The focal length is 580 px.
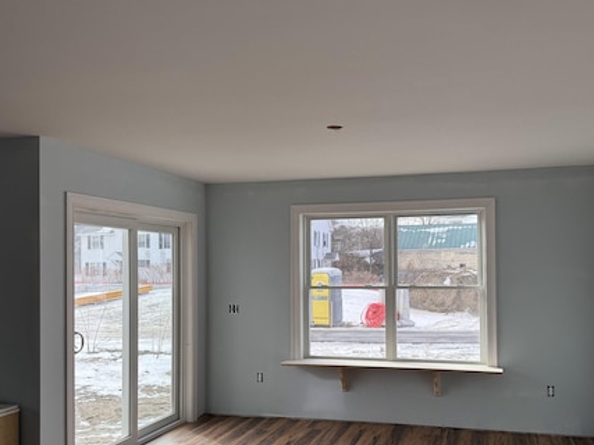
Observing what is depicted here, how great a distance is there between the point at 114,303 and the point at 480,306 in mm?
3239

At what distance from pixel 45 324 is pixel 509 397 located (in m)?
3.89

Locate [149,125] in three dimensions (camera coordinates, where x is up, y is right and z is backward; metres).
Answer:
(0.59, -0.90, -3.66)

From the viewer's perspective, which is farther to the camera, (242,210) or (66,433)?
(242,210)

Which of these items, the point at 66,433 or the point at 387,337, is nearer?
the point at 66,433

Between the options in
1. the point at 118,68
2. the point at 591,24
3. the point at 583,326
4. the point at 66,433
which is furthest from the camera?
the point at 583,326

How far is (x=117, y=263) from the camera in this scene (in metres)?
4.78

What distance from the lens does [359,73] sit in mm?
2630

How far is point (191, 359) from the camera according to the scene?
225 inches

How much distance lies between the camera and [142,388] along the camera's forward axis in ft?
16.8

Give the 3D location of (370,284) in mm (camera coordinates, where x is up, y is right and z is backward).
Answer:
(-618, 735, -5656)

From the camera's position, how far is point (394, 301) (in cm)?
554

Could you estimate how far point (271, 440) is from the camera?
5009 mm

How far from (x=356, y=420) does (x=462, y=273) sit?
1.76 metres

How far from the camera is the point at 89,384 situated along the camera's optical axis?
4433 millimetres

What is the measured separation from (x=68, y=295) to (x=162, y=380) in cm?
168

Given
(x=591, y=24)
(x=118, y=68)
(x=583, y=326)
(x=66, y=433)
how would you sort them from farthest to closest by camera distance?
(x=583, y=326)
(x=66, y=433)
(x=118, y=68)
(x=591, y=24)

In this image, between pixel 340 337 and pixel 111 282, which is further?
pixel 340 337

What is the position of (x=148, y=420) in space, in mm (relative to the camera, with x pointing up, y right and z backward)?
(-1796, -1342, -5198)

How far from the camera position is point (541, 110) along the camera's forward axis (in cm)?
323

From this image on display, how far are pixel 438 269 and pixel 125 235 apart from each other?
9.38 ft

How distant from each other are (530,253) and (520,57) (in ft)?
10.1

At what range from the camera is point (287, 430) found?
530 cm
